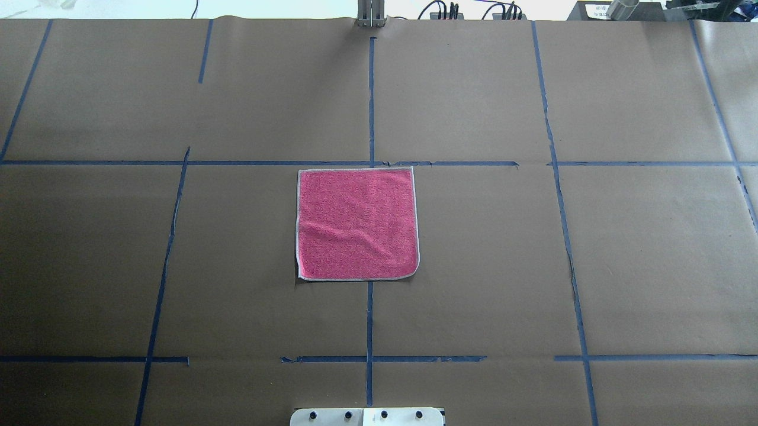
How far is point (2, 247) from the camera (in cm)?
82.1
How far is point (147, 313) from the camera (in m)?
0.783
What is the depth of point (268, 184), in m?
0.881
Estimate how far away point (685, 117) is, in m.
0.942
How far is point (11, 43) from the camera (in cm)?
99.7
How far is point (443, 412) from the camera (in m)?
0.723
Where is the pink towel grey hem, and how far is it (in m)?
(353, 224), 0.846 m
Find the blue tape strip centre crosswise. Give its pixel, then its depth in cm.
(169, 163), 89.5 cm
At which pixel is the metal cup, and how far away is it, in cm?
(618, 10), 107.6 cm
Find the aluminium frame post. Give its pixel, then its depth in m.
(371, 13), 0.990 m
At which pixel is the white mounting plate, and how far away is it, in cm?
(404, 416), 71.0 cm
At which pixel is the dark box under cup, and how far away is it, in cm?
(611, 10), 109.0 cm
